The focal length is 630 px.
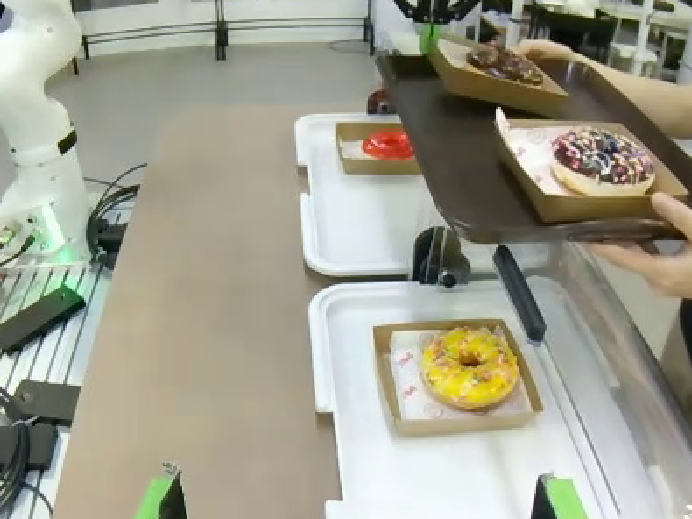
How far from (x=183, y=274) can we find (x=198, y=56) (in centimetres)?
343.5

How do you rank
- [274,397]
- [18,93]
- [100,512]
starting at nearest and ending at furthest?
[100,512] → [274,397] → [18,93]

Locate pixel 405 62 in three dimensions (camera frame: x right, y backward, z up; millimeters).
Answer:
(75, -777, 250)

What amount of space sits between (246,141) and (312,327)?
51.3 centimetres

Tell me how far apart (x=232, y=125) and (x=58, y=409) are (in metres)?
0.590

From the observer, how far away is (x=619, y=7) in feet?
9.034

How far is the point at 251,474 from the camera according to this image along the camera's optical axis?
1.737 ft

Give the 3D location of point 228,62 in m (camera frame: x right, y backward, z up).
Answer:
(-0.713, -3.750, 1.224)

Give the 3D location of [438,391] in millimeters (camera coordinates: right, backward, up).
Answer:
(88, -586, -124)

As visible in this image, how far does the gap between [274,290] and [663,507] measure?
0.482 meters

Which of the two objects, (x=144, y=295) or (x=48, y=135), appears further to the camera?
(x=48, y=135)

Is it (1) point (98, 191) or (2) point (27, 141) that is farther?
(1) point (98, 191)

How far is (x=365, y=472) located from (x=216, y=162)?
626 mm

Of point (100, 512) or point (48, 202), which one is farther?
point (48, 202)

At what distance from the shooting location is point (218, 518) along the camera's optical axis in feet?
1.613

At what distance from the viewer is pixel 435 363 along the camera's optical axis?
1.989ft

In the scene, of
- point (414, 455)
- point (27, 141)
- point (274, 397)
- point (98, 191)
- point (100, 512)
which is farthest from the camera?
point (98, 191)

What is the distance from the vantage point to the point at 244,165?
0.988m

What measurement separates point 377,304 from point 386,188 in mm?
271

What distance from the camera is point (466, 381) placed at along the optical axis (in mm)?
581

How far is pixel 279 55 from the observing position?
387.8cm

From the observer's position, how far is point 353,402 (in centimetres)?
59.3

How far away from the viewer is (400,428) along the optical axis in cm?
56.2
